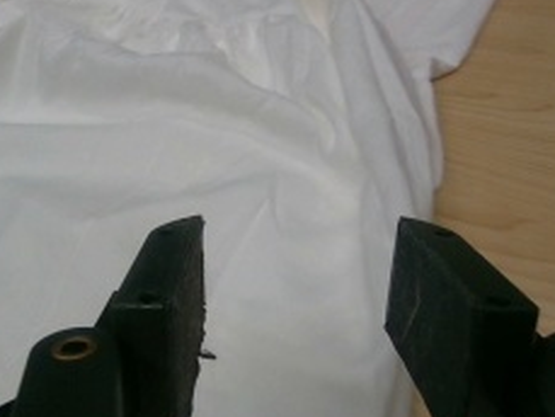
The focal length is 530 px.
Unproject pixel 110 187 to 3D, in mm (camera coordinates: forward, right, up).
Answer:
(313, -101, 12)

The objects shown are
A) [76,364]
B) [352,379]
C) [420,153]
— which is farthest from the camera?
[420,153]

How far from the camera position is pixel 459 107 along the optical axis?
0.337m

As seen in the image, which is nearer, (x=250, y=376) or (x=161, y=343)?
(x=161, y=343)

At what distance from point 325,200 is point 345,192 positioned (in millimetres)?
11

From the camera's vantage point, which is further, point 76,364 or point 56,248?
point 56,248

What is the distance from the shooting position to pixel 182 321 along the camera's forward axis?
0.081 metres

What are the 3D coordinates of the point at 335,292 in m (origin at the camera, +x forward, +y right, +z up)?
(0.248, 0.027, -0.039)

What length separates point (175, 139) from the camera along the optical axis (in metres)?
0.334

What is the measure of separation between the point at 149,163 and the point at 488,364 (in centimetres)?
27.6

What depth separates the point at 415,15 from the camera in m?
0.428

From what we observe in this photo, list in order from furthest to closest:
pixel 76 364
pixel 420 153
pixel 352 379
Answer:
pixel 420 153 → pixel 352 379 → pixel 76 364

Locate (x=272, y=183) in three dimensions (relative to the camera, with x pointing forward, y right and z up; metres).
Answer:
(0.305, -0.003, 0.014)

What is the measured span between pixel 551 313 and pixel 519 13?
0.267m

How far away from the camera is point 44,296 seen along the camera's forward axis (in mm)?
261

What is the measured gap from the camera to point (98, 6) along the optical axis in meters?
0.452

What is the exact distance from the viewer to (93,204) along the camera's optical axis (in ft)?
1.000

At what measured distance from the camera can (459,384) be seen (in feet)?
0.258

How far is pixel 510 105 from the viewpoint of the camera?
331 millimetres

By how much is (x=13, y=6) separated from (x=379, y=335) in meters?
0.389

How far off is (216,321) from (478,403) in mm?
179

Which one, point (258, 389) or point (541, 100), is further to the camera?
point (541, 100)

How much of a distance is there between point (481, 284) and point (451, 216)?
205mm
